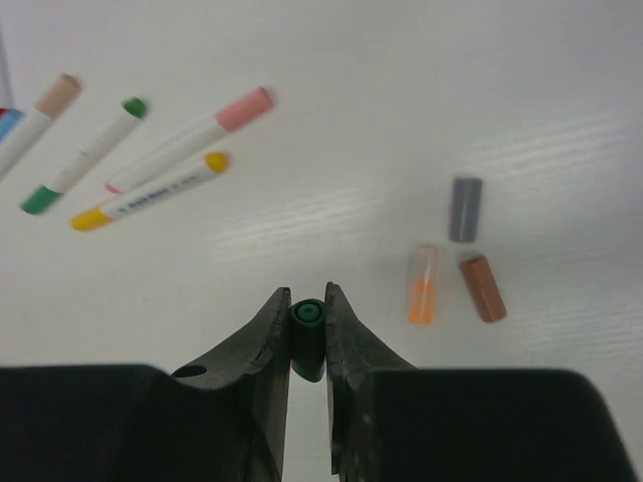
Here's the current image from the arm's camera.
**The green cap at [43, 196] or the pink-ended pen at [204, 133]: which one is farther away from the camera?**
The green cap is more distant.

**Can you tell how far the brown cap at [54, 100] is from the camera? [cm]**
That's 26.1 centimetres.

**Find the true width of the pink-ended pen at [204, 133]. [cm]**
About 1.5 centimetres.

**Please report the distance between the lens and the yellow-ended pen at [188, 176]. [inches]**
Looks like 9.1 inches.

